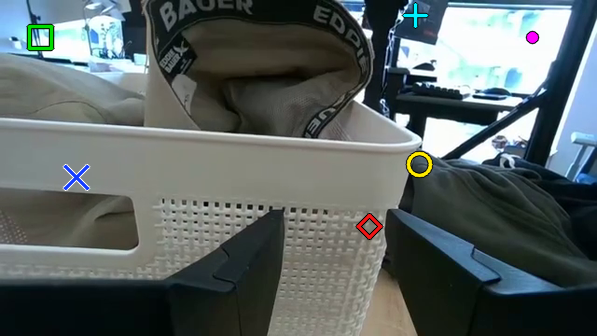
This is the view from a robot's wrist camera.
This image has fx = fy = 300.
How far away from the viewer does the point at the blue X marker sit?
10.0 cm
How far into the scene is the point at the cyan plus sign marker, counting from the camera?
123.5 cm
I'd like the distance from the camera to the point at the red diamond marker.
11.5 cm
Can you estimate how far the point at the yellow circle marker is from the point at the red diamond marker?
37.3 cm
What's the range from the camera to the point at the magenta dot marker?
287.5 cm
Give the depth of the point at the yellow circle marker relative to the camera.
45.4 cm
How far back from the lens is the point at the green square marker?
347.3 cm
